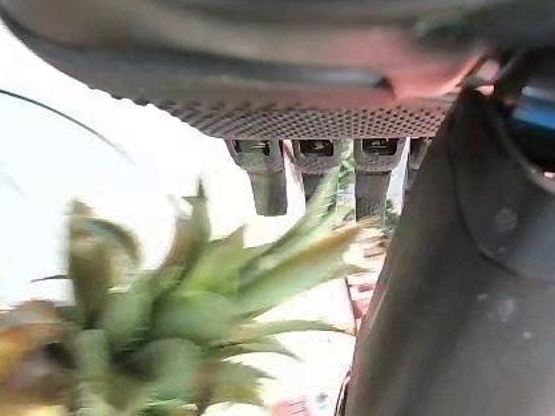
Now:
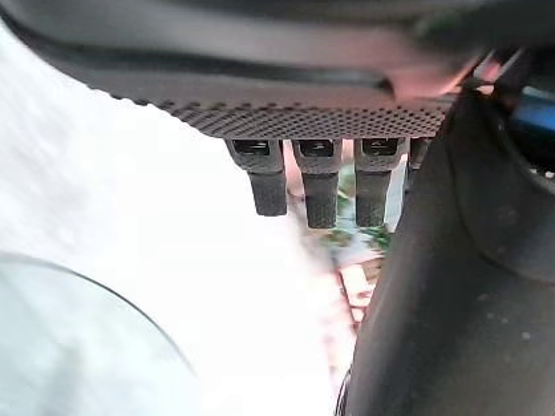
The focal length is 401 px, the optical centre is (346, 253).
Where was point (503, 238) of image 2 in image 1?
on the gripper
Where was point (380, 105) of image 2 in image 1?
on the gripper
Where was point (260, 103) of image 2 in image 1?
on the gripper
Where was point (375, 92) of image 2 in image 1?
on the gripper
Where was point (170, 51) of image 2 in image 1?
on the gripper
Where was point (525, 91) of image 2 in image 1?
on the gripper
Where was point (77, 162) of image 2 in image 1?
hidden
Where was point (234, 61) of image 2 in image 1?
on the gripper
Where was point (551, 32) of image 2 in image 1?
on the gripper
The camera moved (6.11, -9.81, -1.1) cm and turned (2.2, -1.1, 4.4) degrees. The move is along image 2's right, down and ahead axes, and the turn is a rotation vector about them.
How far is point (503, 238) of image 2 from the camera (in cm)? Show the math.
In image 1: it moves with the camera, so can't triangulate
Estimated depth ≈ 5.4 cm
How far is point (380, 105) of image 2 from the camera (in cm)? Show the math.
In image 1: it moves with the camera, so can't triangulate
Estimated depth ≈ 6.9 cm
